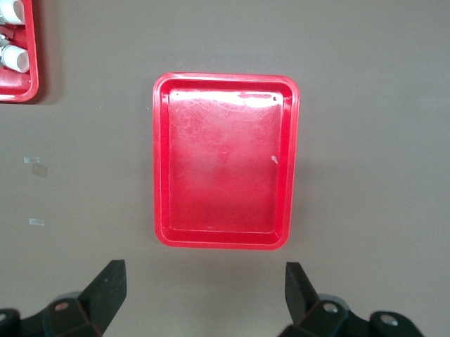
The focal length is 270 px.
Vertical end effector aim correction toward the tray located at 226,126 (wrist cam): Up
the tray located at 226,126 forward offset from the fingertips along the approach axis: 374 mm
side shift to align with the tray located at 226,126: Right: 13 mm
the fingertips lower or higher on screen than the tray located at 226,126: Lower
